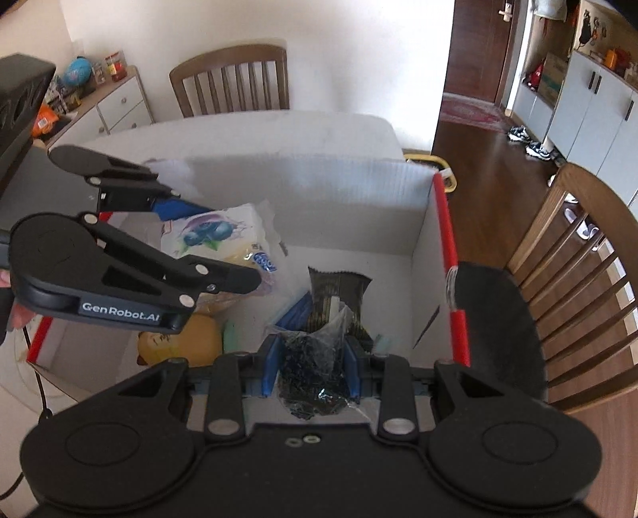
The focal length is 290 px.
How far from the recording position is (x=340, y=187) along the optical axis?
0.237 m

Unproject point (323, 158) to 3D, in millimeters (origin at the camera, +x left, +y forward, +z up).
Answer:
(-9, 218, 88)

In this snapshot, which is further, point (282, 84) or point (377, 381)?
point (282, 84)

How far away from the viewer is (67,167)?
0.107 metres

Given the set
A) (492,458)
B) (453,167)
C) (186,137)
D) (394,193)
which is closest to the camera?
(492,458)

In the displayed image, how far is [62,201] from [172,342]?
0.438 ft

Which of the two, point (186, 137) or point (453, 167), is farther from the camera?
point (453, 167)

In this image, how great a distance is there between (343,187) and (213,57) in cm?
101.6

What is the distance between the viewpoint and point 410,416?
0.199 ft

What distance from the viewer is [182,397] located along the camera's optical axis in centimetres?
7.2

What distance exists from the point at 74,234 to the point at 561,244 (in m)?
0.721

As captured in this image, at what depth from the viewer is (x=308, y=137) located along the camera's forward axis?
0.434m

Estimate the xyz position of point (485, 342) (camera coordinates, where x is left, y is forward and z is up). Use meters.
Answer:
(-0.360, 0.529, -0.145)

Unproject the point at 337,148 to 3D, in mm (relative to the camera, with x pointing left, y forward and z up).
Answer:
(-38, 411, 184)

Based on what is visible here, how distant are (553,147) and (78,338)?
2722mm

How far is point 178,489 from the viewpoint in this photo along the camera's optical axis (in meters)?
0.036

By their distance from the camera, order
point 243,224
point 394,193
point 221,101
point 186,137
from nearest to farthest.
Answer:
point 243,224, point 394,193, point 186,137, point 221,101

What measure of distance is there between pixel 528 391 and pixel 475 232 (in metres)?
1.033

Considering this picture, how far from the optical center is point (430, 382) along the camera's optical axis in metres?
0.087

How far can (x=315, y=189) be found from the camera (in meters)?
0.243

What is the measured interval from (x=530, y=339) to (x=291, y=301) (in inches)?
22.82

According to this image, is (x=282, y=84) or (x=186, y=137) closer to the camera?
(x=186, y=137)

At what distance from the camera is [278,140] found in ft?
1.423
